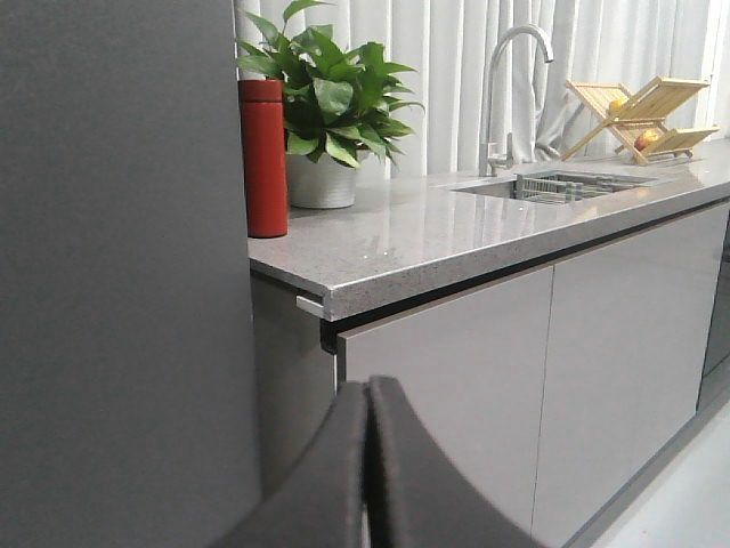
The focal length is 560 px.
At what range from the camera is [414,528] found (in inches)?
2.58

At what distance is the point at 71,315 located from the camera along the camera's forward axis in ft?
1.444

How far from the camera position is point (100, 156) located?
444mm

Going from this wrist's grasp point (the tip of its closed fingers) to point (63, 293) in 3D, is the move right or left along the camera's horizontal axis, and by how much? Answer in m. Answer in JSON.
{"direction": "left", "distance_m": 0.236}

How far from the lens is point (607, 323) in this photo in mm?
1209

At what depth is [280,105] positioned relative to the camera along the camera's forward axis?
2.729ft

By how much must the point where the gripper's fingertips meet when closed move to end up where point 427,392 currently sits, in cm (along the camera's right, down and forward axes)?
(8.4, 16.0, 70.6)

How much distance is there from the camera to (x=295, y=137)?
1004 mm

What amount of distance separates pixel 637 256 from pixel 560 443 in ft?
1.454

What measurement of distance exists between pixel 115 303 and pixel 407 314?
15.60 inches

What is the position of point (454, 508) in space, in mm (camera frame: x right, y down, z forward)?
(11, 31, 70)

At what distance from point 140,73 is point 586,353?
100.8cm

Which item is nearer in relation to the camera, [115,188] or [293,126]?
[115,188]

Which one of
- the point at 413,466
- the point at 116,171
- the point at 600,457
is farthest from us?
the point at 600,457

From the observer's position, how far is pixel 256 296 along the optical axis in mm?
796

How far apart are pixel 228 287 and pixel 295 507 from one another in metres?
0.525

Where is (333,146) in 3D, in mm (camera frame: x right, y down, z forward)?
(-64, -204, 989)

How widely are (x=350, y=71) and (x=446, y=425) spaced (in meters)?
0.634

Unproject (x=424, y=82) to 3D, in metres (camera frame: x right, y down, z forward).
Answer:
(0.158, -0.510, 1.595)

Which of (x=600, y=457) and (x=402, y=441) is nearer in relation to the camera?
(x=402, y=441)

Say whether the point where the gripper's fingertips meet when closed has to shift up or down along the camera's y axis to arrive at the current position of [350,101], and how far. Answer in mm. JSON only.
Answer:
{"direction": "up", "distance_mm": 321}

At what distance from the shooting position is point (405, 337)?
767mm

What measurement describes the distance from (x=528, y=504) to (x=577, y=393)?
24.4 centimetres

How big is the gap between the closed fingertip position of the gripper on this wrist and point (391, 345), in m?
0.641

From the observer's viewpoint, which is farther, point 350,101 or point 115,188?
point 350,101

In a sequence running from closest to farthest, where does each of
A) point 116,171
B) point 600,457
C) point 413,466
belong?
point 413,466 → point 116,171 → point 600,457

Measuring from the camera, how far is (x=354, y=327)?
71.9 centimetres
